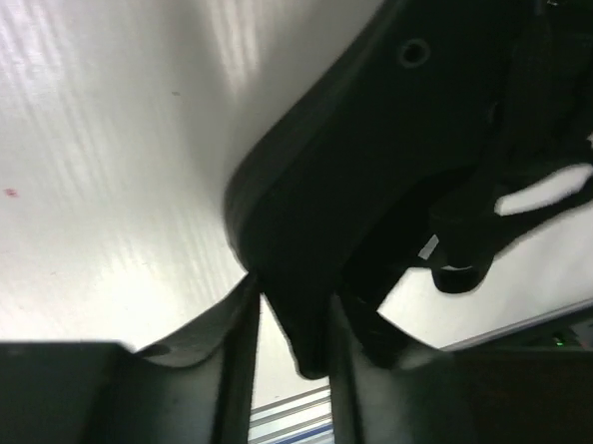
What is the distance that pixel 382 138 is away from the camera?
118mm

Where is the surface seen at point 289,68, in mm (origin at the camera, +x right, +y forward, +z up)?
(-3, 139, 55)

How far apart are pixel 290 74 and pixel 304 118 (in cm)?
2.0

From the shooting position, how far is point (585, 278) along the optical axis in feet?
1.074

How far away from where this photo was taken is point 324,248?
0.131 meters

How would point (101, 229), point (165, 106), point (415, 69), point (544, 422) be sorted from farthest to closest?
point (101, 229) > point (165, 106) > point (415, 69) > point (544, 422)

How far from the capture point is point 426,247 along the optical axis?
0.134 meters

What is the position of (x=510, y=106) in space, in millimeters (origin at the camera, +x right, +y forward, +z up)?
(60, 109, 32)

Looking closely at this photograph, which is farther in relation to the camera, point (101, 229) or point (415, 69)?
point (101, 229)

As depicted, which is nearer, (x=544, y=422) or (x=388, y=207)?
(x=544, y=422)

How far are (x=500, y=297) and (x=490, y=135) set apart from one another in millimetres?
226

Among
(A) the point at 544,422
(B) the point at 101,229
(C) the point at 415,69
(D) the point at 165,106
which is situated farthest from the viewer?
(B) the point at 101,229

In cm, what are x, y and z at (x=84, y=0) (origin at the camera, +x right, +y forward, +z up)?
(-6.0, 10.9, 6.2)

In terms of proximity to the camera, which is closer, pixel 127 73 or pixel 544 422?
pixel 544 422

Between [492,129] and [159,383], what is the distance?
0.359 feet

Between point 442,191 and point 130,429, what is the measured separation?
0.357 ft

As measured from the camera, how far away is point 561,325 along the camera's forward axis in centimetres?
34.8

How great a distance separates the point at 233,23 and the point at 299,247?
0.249 feet

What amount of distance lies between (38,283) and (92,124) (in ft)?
0.252

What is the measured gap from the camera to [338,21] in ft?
0.443

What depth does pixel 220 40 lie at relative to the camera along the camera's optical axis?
0.415ft

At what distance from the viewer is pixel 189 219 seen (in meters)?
0.165

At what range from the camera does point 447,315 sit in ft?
0.946
